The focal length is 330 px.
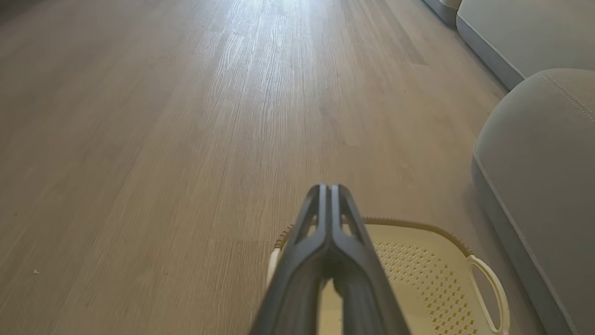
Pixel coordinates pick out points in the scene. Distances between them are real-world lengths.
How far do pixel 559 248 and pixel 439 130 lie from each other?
0.558m

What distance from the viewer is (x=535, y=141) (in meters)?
0.530

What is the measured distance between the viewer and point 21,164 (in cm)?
70.8

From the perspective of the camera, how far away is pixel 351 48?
131.4cm

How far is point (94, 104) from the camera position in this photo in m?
0.868

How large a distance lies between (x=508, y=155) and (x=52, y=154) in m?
0.926

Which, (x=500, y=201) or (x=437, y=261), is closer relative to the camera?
(x=437, y=261)

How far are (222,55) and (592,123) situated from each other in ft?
3.374

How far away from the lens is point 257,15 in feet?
4.686

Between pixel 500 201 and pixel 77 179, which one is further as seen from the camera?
pixel 77 179

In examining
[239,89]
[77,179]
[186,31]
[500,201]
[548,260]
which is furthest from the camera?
[186,31]

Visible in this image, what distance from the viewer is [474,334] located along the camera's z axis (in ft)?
1.409

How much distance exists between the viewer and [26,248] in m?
0.583

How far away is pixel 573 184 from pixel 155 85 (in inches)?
39.09

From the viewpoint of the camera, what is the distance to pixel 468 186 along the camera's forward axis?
2.613ft

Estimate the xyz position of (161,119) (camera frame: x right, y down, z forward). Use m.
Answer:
(-0.332, -0.119, 0.854)

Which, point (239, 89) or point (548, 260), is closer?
point (548, 260)

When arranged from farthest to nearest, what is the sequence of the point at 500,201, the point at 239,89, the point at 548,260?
the point at 239,89, the point at 500,201, the point at 548,260

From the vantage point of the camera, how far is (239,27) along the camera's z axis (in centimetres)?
131.1

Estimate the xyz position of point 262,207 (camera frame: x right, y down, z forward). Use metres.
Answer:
(-0.069, 0.080, 0.684)

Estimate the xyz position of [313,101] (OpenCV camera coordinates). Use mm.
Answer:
(49, -199, 993)

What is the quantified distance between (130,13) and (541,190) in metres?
1.418

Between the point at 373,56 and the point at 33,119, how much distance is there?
1.082m
